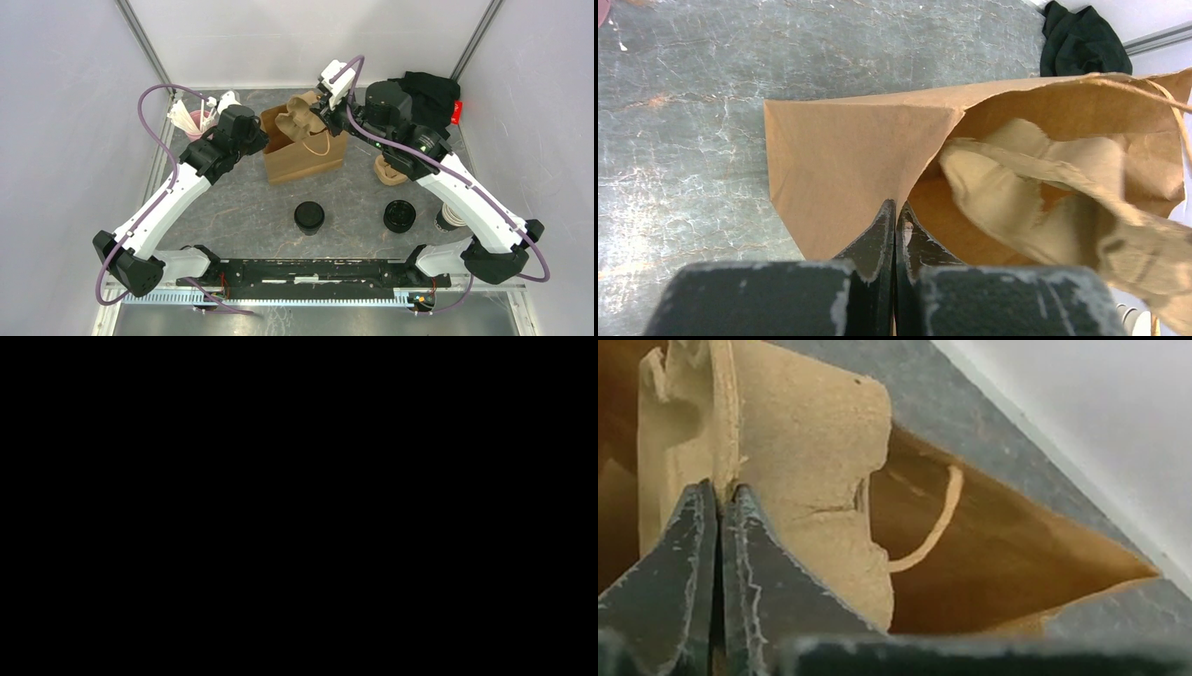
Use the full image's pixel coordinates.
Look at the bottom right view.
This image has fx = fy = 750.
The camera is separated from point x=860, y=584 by 172 mm.
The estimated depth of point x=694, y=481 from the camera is 164 mm.
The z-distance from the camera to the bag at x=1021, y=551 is 362 mm.
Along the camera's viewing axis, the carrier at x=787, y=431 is 157 mm out.
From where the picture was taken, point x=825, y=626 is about 82 mm away.
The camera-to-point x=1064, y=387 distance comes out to 731 mm.
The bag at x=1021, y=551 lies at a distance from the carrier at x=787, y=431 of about 222 mm.
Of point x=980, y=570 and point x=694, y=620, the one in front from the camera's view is point x=694, y=620.
